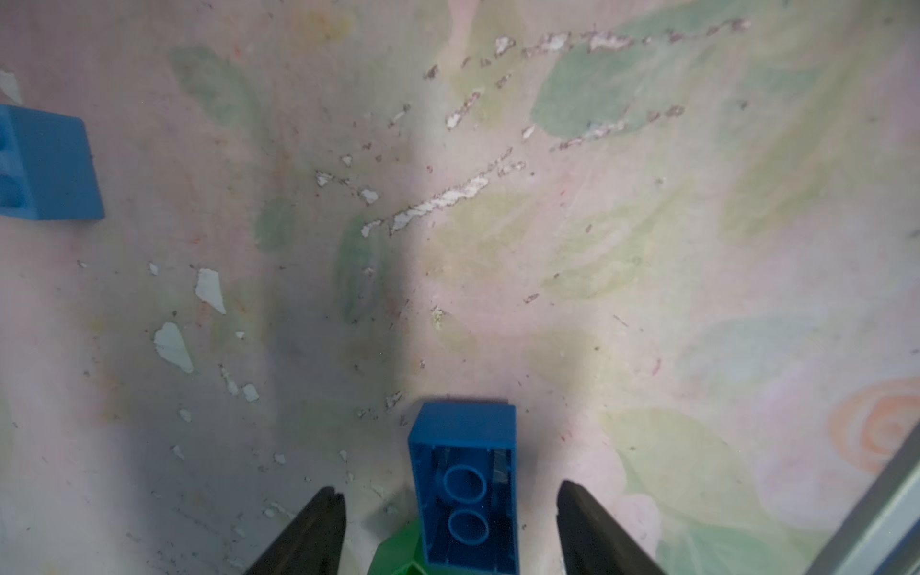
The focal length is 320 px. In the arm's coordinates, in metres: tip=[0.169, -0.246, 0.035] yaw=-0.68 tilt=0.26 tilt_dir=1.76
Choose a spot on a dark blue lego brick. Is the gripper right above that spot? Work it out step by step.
Dark blue lego brick: pixel (463, 477)
Going straight down, the gripper lands at: (451, 483)
Error right in the image ~ 0.003 m
Error up in the image ~ -0.001 m
Image right, in the arm's axes = (cos(yaw), sin(yaw)) = (cos(-0.68), sin(-0.68)) = (0.778, -0.629)
Image up, in the arm's axes = (-sin(yaw), cos(yaw)) = (0.629, 0.778)
Move = error right * image right + error up * image up = 0.003 * (0.778, -0.629) + (-0.001) * (0.629, 0.778) = (0.002, -0.003) m
New position = tip + move = (0.169, -0.246) + (0.002, -0.003) = (0.171, -0.249) m
Distance to move = sqrt(0.002**2 + (-0.003)**2) = 0.004 m
Lined up (within 0.02 m)? 0.004 < 0.02, so yes
